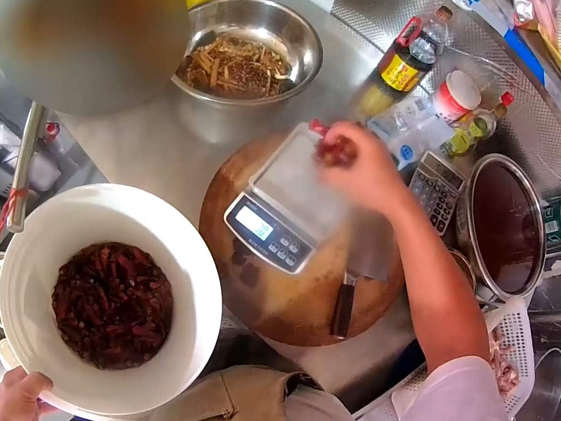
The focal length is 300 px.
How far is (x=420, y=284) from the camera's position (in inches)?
13.21

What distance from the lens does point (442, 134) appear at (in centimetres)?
69.9

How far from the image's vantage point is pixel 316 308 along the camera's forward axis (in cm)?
51.0

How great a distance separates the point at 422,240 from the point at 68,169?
1.378 m

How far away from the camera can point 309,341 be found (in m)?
0.498

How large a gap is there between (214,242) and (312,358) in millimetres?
305

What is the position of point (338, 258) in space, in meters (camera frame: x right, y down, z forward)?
(0.108, 0.088, 0.545)

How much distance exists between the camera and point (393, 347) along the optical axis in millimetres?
582

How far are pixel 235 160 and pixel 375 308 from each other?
1.258 feet

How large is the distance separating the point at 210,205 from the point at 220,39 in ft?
1.457

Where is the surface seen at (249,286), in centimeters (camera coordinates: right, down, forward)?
(-5.3, 13.2, 50.9)

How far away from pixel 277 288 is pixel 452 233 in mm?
468

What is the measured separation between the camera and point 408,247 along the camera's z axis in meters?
0.346

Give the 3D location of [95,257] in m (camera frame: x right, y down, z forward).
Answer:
(-0.407, 0.102, 0.569)

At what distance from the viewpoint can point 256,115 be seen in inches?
28.12

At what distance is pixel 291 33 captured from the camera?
62.3 cm

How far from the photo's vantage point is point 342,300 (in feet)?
1.681
